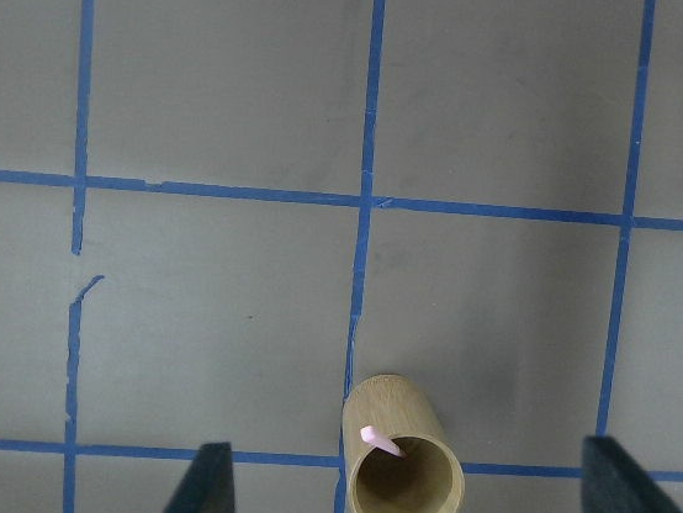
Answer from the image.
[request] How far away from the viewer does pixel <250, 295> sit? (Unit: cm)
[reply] 50.9
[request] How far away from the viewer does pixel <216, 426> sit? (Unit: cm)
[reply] 52.1
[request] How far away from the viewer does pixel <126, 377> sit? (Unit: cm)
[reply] 51.6
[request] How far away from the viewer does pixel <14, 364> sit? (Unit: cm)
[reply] 51.4
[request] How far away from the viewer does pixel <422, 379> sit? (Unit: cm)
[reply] 51.9
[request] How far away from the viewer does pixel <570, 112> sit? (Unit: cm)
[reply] 49.5
